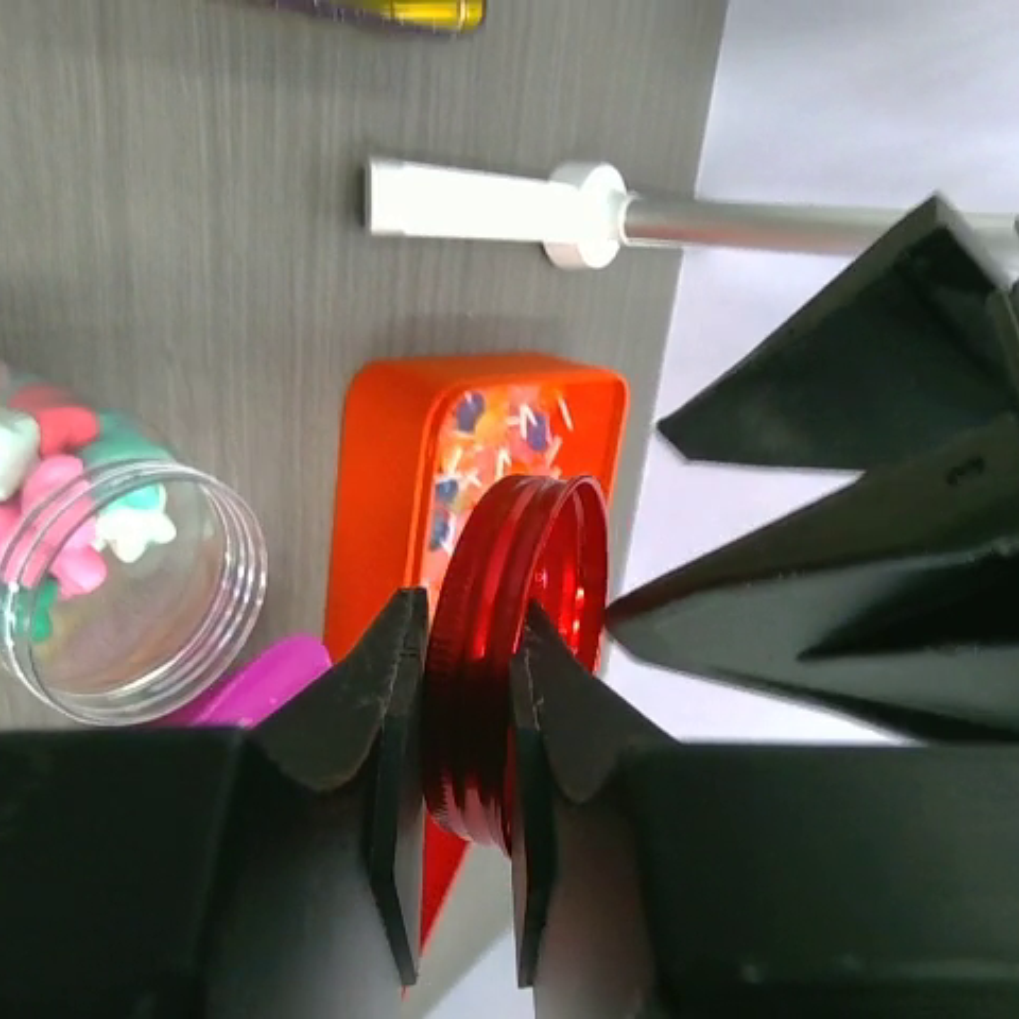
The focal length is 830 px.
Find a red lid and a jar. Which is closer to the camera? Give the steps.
Red lid: pixel (536, 536), depth ≈ 12.8 cm
Jar: pixel (45, 540), depth ≈ 19.4 cm
Depths: 12.8 < 19.4
Closer: red lid
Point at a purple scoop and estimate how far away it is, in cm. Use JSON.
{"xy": [238, 701], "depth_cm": 33.4}
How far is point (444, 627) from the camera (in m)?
0.121
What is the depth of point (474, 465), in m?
0.483
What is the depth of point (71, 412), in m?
0.213
